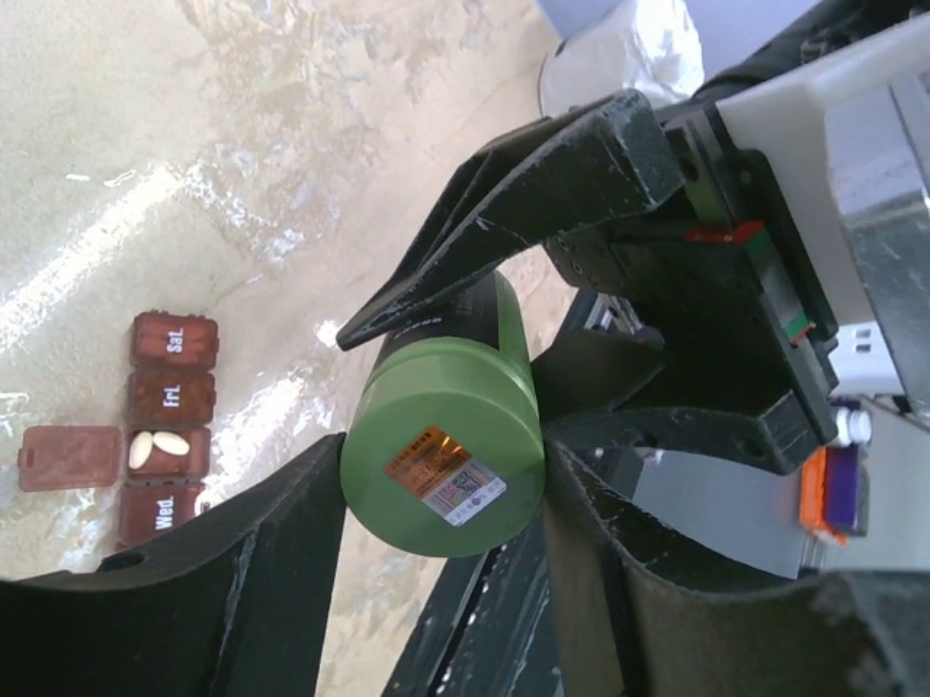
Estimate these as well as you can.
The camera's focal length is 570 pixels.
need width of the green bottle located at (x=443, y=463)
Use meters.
0.045 m
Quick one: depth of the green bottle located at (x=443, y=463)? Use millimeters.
132 mm
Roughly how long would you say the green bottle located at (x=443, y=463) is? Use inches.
2.5 in
